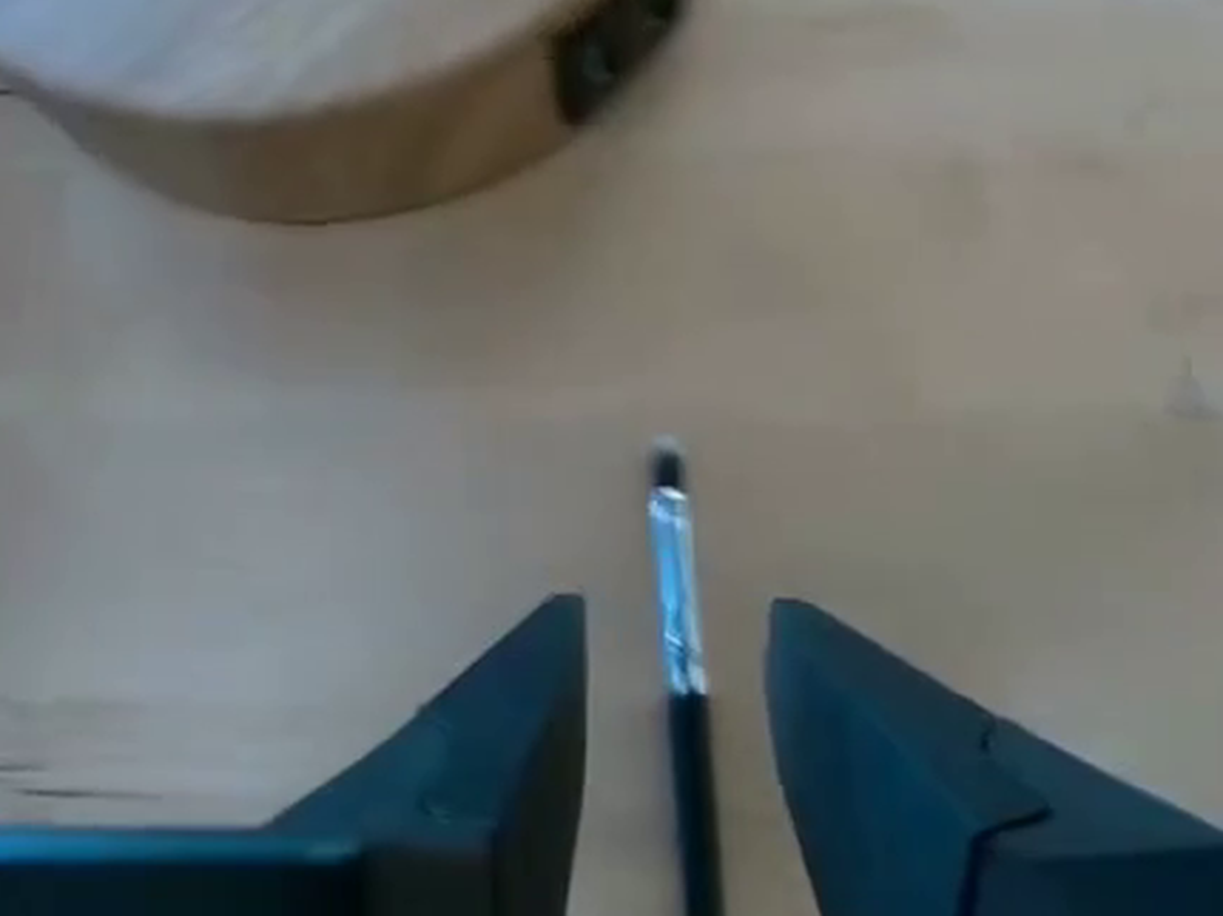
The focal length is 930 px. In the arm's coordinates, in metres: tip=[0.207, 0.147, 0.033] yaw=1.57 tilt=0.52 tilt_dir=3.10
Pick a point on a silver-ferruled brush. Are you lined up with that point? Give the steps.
Silver-ferruled brush: at (678, 576)
Where the gripper would land: (667, 647)
Error right in the image ≈ 0.002 m
Error up in the image ≈ 0.011 m
Image right, in the arm's axes = (cos(yaw), sin(yaw)) = (cos(1.57), sin(1.57)) = (0.001, 1.000)
Image up, in the arm's axes = (-sin(yaw), cos(yaw)) = (-1.000, 0.001)
Move = error right × image right + error up × image up = 0.002 × (0.001, 1.000) + 0.011 × (-1.000, 0.001) = (-0.011, 0.002) m
New position = tip + move = (0.207, 0.147) + (-0.011, 0.002) = (0.196, 0.149) m
Distance to move = √((-0.011)² + 0.002²) = 0.011 m
Lined up (within 0.02 m)? 0.011 < 0.02, so yes
